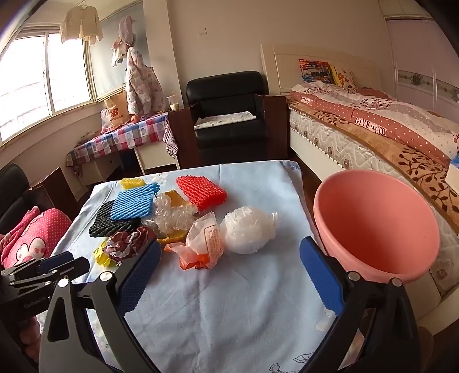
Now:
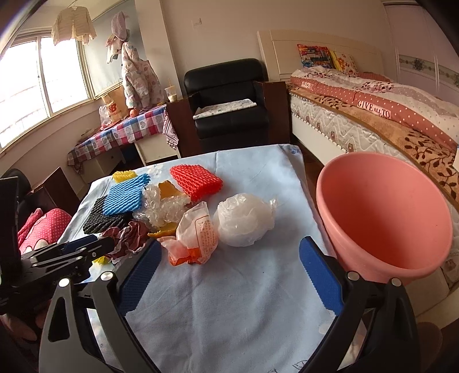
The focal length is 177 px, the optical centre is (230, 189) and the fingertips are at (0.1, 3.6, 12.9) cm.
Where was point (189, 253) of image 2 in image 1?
[199, 258]
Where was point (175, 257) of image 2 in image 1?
[185, 262]
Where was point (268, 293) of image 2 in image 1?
[270, 296]
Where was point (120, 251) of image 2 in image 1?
[128, 255]
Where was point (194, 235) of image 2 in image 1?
[203, 242]
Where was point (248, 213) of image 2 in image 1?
[253, 224]
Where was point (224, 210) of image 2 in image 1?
[232, 220]
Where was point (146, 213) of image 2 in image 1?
[156, 220]
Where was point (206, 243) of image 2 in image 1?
[214, 250]
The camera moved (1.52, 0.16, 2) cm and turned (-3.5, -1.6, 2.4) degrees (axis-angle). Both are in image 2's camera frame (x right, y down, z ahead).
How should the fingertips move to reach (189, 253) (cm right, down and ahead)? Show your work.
Same point in image 1: (199, 258)
Lens distortion: small
Corrected for the turn = (199, 258) rotated by (3.5, 1.6, -2.4) degrees = (207, 247)
Disparity in x = 207 - 189 = 18 px
Pixels from centre = 207 - 230 = -23 px
Depth = (focal length × move right - pixels from centre × move ahead) / disparity = (177 × 1.52 - (-23) × 2) / 18 = (269.04 - (-46)) / 18 = 315.04 / 18 = 17.5 cm
Right of the camera ≈ -4.3 cm
Down from the camera ≈ 6.8 cm
From the fingertips = (right, down, depth) - fingertips = (-4.3, 6.8, 17.5) - (0.1, 3.6, 12.9) = (-4.4, 3.2, 4.6) cm
Would closing now pinch that exact spot? no
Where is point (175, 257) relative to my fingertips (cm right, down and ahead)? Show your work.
Same point in image 1: (185, 262)
Lens distortion: too large to triangulate
Depth ≈ 16.3 cm
Right of the camera ≈ -5.6 cm
Down from the camera ≈ 6.9 cm
From the fingertips = (right, down, depth) - fingertips = (-5.6, 6.9, 16.3) - (0.1, 3.6, 12.9) = (-5.7, 3.3, 3.4) cm
Would closing now pinch that exact spot? no
